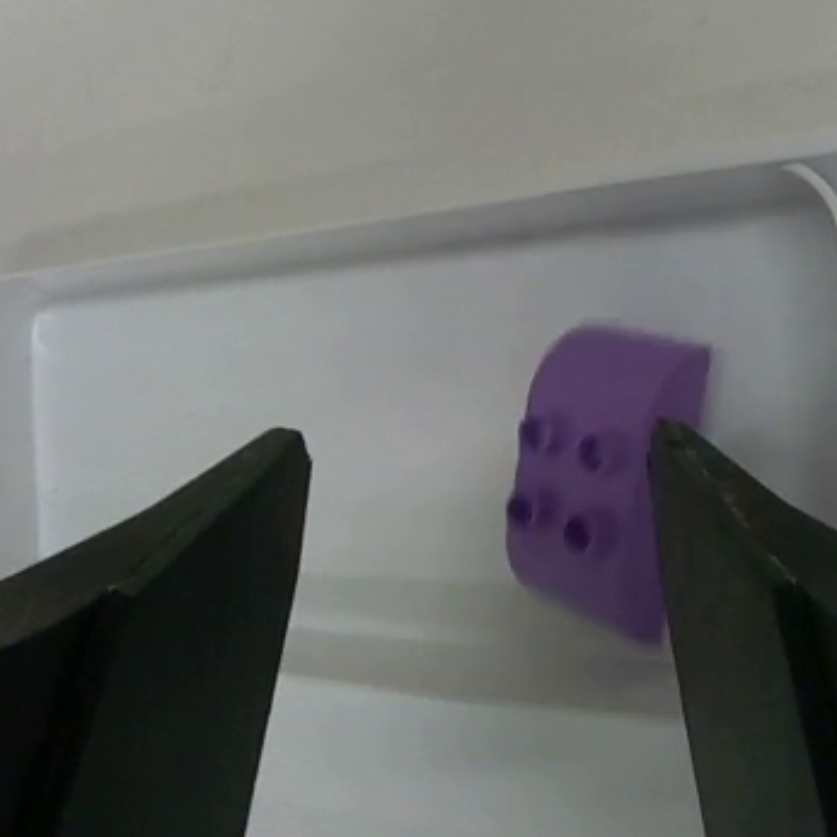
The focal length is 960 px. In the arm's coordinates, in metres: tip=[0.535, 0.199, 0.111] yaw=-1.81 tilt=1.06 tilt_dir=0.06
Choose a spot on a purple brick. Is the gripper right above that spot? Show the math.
Purple brick: at (603, 472)
Where the gripper would land: (593, 440)
Offset right in the picture ≈ 0.001 m
Offset up in the picture ≈ -0.006 m
Picture right, in the arm's axes = (cos(yaw), sin(yaw)) = (cos(-1.81), sin(-1.81)) = (-0.237, -0.972)
Picture up, in the arm's axes = (-sin(yaw), cos(yaw)) = (0.972, -0.237)
Move = offset right × picture right + offset up × picture up = 0.001 × (-0.237, -0.972) + (-0.006) × (0.972, -0.237) = (-0.006, 0.000) m
New position = tip + move = (0.535, 0.199) + (-0.006, 0.000) = (0.529, 0.199) m
Distance to move = √((-0.006)² + 0.000²) = 0.006 m
Lined up (within 0.02 m)? 0.006 < 0.02, so yes
